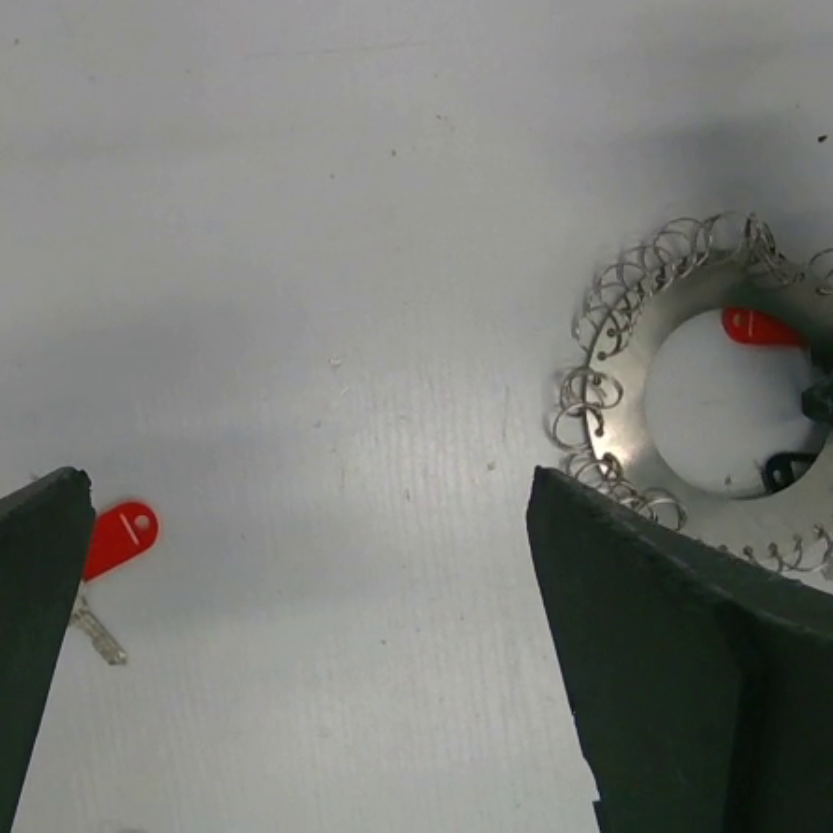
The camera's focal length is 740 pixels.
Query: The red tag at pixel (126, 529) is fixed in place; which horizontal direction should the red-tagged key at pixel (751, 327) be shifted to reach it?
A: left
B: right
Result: A: left
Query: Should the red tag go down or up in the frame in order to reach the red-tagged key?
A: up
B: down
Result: A: up
